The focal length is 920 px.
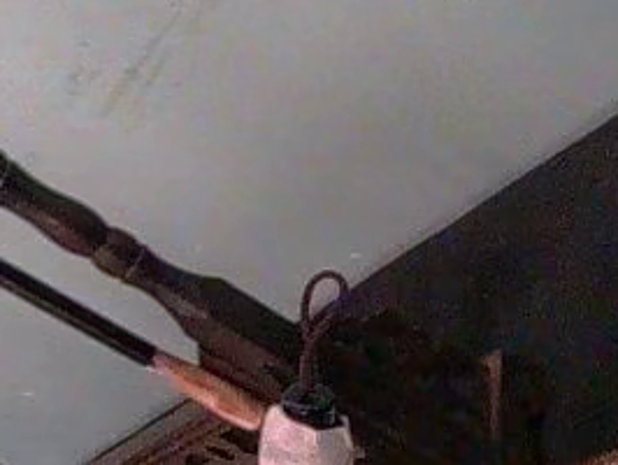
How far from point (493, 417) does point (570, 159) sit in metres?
0.129

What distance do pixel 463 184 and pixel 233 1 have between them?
13.7cm

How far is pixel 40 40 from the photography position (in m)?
0.397

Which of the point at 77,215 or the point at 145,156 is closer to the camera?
the point at 77,215

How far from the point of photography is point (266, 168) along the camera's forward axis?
0.437 m

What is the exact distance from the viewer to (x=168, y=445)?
1.014 feet

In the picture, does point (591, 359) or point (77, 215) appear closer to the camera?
point (77, 215)

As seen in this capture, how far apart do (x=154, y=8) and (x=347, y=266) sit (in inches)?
6.83

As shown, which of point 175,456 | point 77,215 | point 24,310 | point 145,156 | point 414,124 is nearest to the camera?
point 77,215

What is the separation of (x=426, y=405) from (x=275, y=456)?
15.2 cm

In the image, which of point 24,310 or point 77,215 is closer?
point 77,215

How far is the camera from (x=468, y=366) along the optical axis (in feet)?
1.033

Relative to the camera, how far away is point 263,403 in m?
0.264

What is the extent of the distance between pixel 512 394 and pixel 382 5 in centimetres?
15.7

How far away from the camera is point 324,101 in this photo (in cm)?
40.1

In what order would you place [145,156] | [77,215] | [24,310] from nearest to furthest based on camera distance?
1. [77,215]
2. [145,156]
3. [24,310]

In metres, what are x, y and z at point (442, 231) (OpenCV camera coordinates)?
(0.063, 0.000, 0.441)

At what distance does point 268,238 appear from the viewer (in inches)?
18.70

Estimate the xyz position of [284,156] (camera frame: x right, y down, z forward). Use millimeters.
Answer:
(-12, -35, 430)

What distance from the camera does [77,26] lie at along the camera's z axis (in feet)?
1.273

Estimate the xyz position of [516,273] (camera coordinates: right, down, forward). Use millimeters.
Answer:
(83, 17, 375)

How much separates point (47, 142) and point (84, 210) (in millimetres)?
227

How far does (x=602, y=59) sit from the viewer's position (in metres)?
0.366
